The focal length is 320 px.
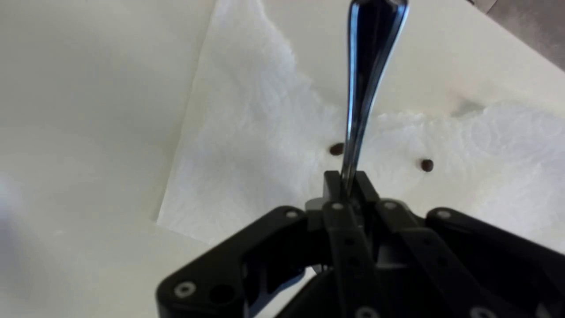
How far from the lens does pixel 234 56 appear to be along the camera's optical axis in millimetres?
206

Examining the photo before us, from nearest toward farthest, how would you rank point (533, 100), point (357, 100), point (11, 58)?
1. point (357, 100)
2. point (533, 100)
3. point (11, 58)

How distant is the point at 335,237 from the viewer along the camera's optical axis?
0.100 m

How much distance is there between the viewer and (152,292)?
0.903ft

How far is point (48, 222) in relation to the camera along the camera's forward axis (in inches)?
10.36

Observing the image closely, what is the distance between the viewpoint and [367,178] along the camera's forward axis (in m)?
0.158

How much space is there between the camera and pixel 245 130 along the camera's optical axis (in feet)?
0.723

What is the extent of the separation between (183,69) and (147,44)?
0.027 meters

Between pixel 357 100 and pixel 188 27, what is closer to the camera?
pixel 357 100

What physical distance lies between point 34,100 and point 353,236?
24.6 centimetres

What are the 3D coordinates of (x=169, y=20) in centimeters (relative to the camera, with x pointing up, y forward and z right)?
(8.7, 20.3, -7.2)

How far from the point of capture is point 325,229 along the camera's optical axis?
0.359ft

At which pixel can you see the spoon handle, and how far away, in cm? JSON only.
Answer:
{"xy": [371, 53], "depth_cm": 12.8}

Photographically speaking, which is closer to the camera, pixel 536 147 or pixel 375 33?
pixel 375 33

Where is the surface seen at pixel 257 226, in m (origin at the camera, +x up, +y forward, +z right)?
(-0.023, 0.113, -0.009)

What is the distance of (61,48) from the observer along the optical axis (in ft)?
0.709

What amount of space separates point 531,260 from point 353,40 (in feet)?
0.314

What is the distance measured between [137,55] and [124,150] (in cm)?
6.9
